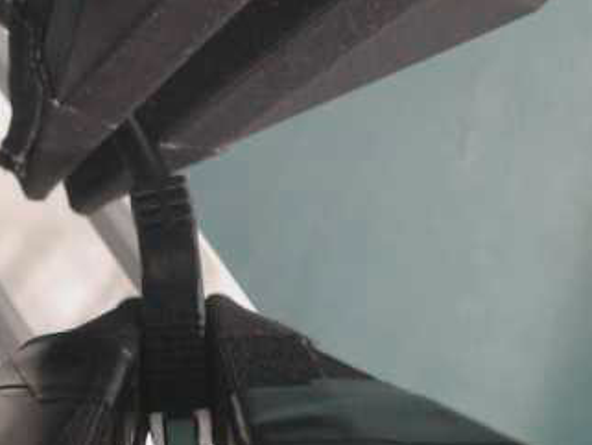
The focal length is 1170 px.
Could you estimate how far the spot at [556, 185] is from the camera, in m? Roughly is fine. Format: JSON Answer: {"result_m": 0.28}
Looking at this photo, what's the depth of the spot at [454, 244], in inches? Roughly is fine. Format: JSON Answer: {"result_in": 10}
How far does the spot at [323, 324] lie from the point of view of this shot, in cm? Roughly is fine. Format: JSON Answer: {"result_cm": 24}
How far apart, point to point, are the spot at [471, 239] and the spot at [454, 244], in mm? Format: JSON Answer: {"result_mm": 5}
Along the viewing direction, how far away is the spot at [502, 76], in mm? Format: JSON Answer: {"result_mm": 293}
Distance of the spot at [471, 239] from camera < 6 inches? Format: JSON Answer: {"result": false}
